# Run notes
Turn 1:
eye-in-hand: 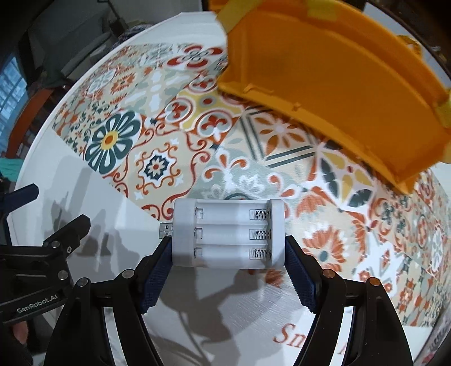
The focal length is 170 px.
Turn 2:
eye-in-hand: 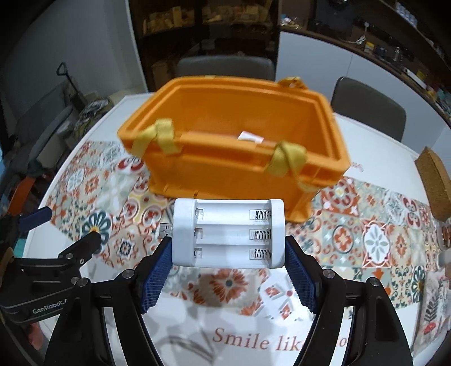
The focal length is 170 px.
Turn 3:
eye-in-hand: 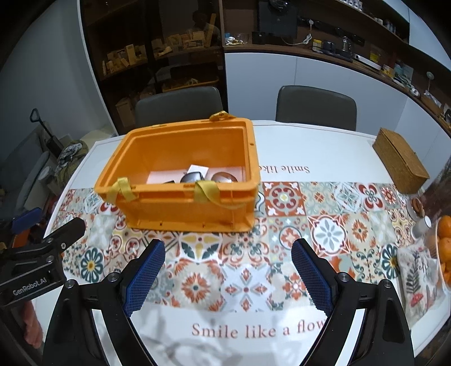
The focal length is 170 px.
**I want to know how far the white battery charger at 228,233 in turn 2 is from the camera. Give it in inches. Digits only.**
4.3

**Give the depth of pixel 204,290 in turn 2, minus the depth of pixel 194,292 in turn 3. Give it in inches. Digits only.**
-2.2

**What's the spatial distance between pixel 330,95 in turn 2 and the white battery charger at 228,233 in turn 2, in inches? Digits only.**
39.9

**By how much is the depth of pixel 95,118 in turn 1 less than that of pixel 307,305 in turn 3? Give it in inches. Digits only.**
1.9

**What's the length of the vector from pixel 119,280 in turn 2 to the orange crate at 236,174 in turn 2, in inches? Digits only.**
6.9

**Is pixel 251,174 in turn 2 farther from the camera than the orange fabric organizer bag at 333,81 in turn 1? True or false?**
true

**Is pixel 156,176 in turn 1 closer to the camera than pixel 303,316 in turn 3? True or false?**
true

